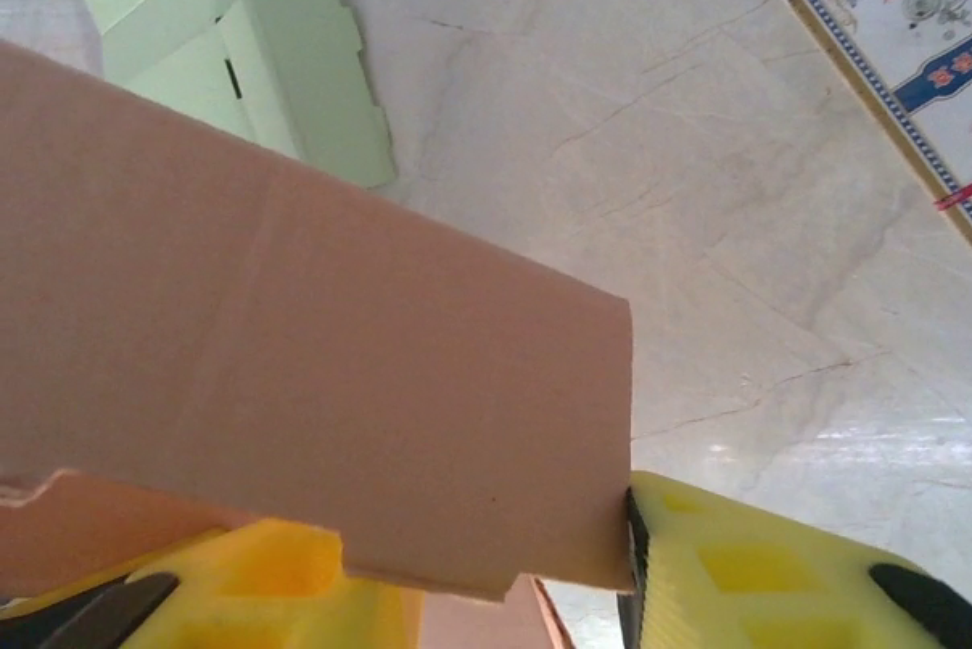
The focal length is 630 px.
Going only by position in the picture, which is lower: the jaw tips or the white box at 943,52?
the jaw tips
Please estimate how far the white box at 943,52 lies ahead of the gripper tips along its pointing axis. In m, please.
0.092 metres
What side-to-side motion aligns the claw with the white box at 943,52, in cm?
10.4 centimetres right
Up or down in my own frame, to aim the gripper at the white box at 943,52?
up
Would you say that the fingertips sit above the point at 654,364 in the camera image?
no
